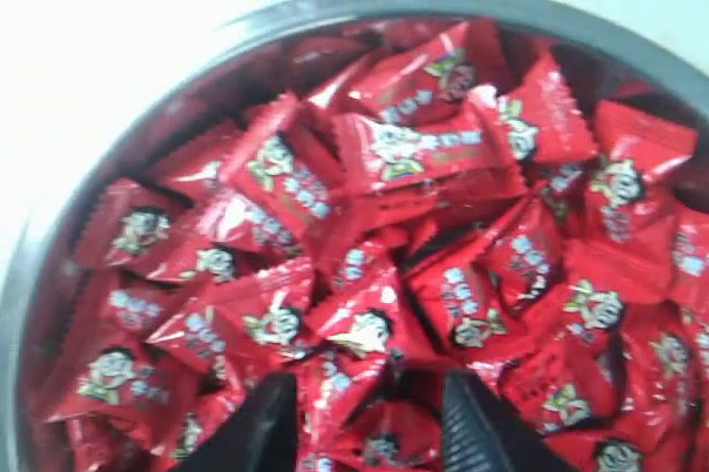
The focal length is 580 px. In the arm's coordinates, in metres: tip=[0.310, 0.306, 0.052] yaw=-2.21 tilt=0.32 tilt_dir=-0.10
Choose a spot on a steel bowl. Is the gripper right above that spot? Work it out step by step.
Steel bowl: at (42, 275)
Going straight down, the gripper lands at: (392, 362)
Gap right in the picture ≈ -0.096 m
Gap up in the picture ≈ 0.021 m
Picture right, in the arm's axes = (cos(yaw), sin(yaw)) = (cos(-2.21), sin(-2.21)) = (-0.597, -0.803)
Picture up, in the arm's axes = (-sin(yaw), cos(yaw)) = (0.803, -0.597)
Move = gap right · picture right + gap up · picture up = -0.096 · (-0.597, -0.803) + 0.021 · (0.803, -0.597) = (0.074, 0.065) m
Goal = tip + move = (0.310, 0.306) + (0.074, 0.065) = (0.384, 0.371) m
Distance to move = √(0.074² + 0.065²) = 0.098 m
Lined up (within 0.02 m)? 0.098 ≥ 0.02, so no
